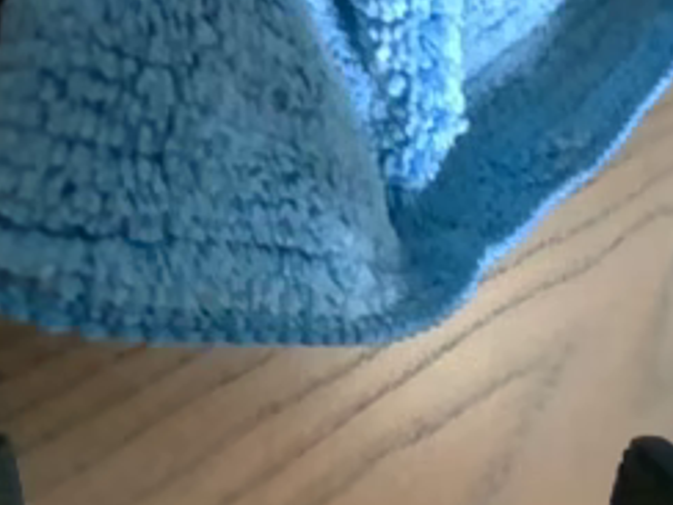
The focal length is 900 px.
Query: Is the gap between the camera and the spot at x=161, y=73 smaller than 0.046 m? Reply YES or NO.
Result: NO.
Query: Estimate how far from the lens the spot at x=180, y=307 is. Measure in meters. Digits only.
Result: 0.080
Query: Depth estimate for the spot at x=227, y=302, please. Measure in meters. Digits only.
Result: 0.083
